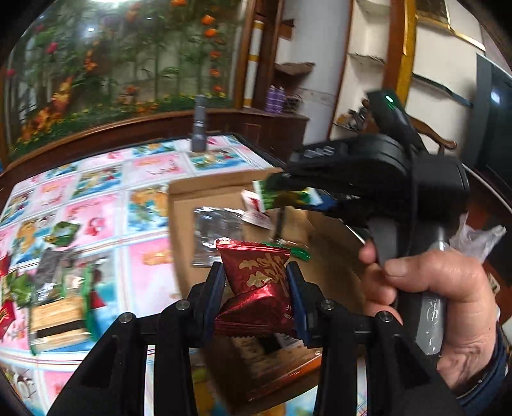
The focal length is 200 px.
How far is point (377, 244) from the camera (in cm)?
10.8
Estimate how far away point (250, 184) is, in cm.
34.3
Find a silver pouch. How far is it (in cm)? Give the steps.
Location: (217, 234)
Opposite edges: (194, 236), (242, 238)
Apparent size = sqrt((242 - 194)^2 + (238 - 236)^2) = 48 px
Real size: about 5.5 cm
Depth = focal length * real size / apparent size = 200 * 5.5 / 48 = 22.9 cm
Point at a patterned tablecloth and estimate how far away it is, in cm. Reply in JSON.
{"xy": [95, 224], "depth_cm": 23.1}
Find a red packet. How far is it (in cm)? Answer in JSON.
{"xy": [256, 288], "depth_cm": 10.0}
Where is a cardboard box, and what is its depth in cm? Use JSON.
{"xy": [332, 236], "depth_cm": 26.3}
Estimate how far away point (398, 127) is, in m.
0.092
